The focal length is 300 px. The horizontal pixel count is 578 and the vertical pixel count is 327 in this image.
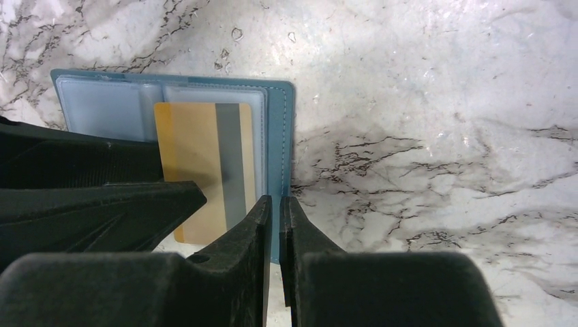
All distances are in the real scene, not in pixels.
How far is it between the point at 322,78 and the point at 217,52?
0.06 meters

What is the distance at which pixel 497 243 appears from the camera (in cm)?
13.5

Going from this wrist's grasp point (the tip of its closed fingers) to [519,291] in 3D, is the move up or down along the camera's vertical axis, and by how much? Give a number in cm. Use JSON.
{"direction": "down", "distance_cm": 4.2}

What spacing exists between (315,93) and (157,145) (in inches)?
3.72

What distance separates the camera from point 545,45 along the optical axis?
10.6 centimetres

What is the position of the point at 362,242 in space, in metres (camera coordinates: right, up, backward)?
(0.038, -0.041, -0.159)

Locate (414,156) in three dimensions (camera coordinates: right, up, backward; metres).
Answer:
(0.056, 0.004, -0.135)

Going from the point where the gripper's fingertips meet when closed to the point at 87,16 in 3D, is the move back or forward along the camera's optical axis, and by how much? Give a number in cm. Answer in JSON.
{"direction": "forward", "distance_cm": 2.0}

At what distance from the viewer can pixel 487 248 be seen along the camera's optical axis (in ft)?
0.45

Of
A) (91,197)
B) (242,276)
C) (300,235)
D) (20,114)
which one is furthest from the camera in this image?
(20,114)

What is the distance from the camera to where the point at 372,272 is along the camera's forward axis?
3.3 centimetres

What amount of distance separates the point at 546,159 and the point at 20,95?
1.043 feet

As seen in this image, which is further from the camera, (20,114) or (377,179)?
(20,114)

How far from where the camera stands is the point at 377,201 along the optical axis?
14.8cm

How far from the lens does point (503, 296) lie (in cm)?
14.3

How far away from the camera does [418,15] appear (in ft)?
0.38

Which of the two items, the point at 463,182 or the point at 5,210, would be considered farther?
the point at 463,182

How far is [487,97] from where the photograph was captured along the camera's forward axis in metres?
0.12

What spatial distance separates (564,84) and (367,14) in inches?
3.06

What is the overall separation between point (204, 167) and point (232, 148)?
0.02 meters

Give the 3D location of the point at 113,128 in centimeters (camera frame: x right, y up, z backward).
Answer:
(-10.7, 2.2, -17.6)

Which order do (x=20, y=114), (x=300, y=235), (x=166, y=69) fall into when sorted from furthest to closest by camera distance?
(x=20, y=114) → (x=166, y=69) → (x=300, y=235)

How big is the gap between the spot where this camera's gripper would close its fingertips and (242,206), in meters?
0.03

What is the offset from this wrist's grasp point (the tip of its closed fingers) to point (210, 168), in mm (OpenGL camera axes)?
(-37, 17, -11)

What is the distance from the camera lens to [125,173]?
0.523 feet

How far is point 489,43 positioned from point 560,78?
28 millimetres

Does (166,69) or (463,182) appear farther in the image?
(166,69)
